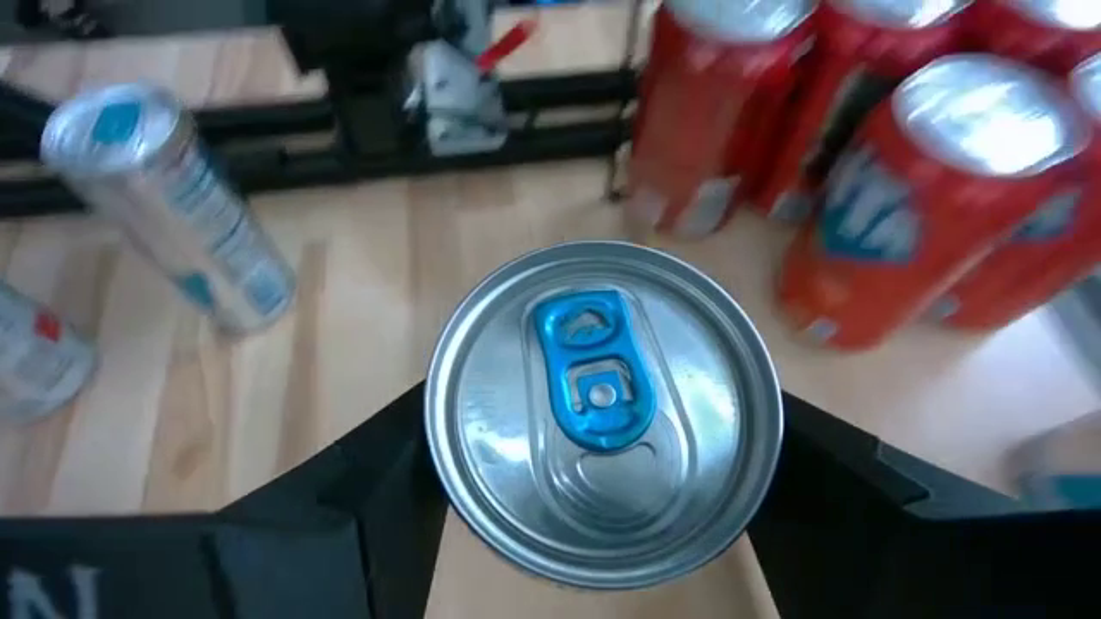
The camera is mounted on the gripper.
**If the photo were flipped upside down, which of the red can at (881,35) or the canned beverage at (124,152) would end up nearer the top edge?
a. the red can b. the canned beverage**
b.

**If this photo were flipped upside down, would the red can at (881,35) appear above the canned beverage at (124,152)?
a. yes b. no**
b.

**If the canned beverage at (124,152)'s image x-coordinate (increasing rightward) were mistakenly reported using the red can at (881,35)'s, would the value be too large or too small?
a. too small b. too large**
b.

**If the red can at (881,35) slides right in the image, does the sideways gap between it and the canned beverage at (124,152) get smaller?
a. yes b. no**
b.

